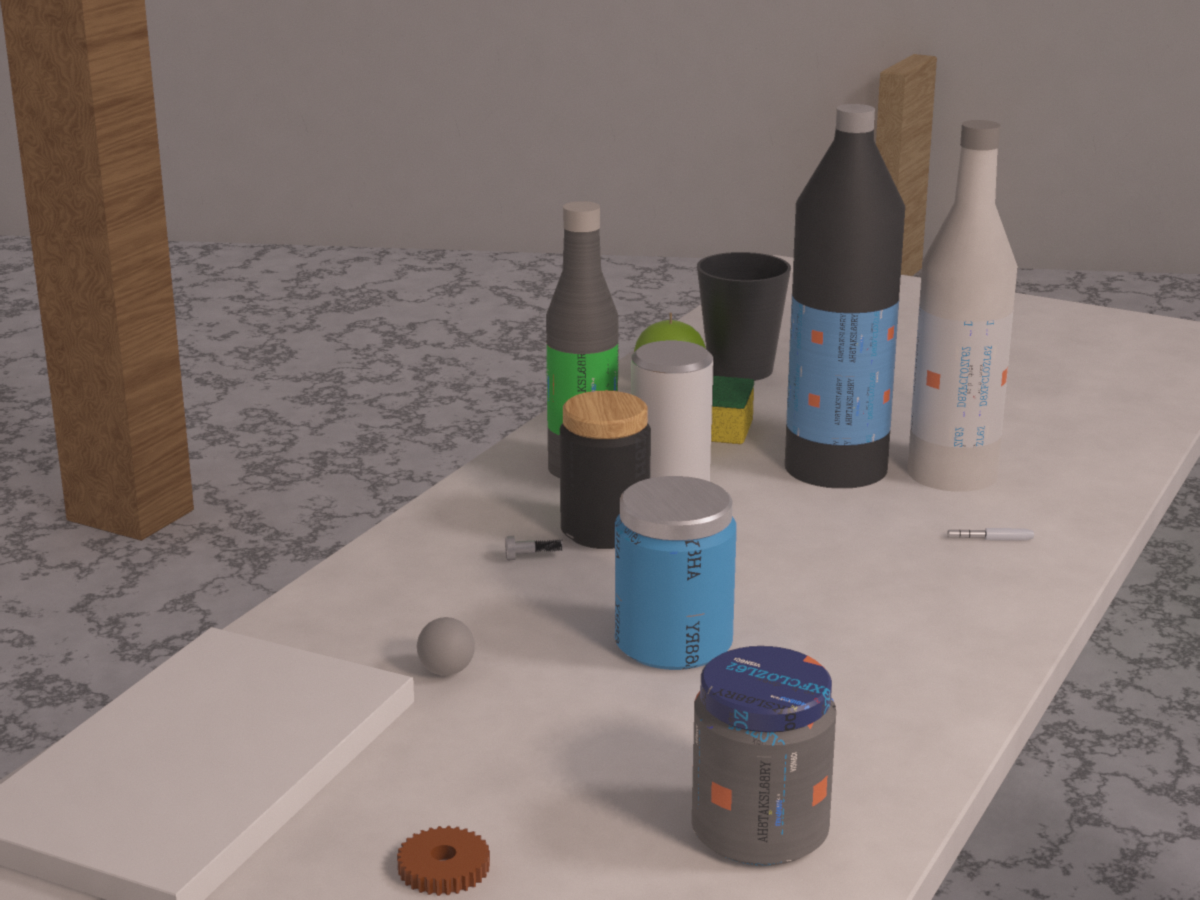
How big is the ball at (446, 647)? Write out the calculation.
Real span ≈ 3.9 cm
Opposite edges: (446, 617), (446, 675)
Span in pixels = 675 - 617 = 58 px
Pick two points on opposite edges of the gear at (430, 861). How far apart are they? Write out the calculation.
Real span ≈ 5.3 cm
Opposite edges: (397, 861), (489, 861)
Span in pixels = 489 - 397 = 92 px
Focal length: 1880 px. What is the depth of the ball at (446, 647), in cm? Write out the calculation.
Depth = focal length * real span / span in pixels = 1880 * 3.9 / 58 = 126.4 cm
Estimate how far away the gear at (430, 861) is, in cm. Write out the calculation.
Depth = focal length * real span / span in pixels = 1880 * 5.3 / 92 = 108.3 cm
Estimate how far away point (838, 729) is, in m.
1.226
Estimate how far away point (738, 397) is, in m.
1.647
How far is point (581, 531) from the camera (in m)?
1.458
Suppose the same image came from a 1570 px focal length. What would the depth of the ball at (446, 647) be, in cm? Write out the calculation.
Depth = focal length * real span / span in pixels = 1570 * 3.9 / 58 = 105.6 cm
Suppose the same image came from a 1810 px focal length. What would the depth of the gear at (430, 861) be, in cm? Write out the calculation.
Depth = focal length * real span / span in pixels = 1810 * 5.3 / 92 = 104.3 cm
